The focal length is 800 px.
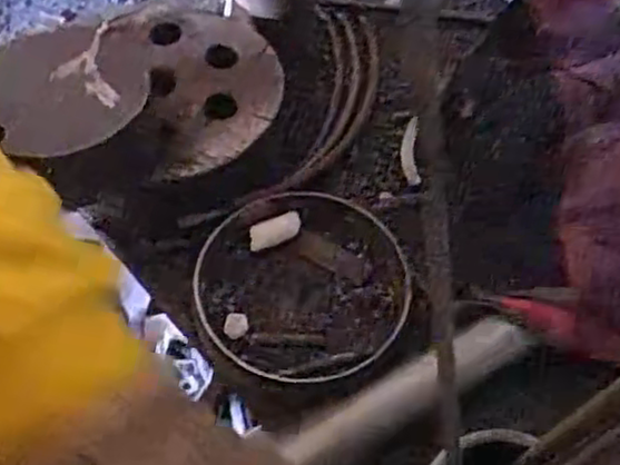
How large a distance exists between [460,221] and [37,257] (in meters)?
0.196

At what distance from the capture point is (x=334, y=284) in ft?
1.156

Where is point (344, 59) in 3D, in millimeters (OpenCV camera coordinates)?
(18, -92, 426)

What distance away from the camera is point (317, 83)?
418 mm

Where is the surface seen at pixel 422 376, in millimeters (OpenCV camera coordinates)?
(44, 56, 314)

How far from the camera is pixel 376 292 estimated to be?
1.148 ft

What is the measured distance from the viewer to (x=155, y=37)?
1.231 ft

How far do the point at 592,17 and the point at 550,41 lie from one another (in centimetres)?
2.0

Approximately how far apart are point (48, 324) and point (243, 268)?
15.1 cm

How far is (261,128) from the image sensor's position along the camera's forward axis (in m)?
0.343

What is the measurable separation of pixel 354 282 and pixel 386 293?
0.015m

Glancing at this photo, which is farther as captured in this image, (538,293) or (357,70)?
(357,70)

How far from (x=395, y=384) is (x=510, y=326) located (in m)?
0.052

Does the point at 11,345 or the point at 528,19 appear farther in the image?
the point at 528,19

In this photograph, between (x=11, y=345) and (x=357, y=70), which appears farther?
(x=357, y=70)

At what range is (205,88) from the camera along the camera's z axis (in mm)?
355

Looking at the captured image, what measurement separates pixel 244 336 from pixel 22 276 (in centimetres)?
13.9

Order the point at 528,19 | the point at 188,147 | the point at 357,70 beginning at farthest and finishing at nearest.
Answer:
the point at 357,70 > the point at 528,19 > the point at 188,147

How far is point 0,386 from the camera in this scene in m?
0.206

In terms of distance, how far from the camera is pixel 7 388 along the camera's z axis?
0.206 meters

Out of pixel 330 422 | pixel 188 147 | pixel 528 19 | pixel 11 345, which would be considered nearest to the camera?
pixel 11 345

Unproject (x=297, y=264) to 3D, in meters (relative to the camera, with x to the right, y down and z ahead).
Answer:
(-0.005, 0.014, 0.355)

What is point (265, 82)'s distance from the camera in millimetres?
357
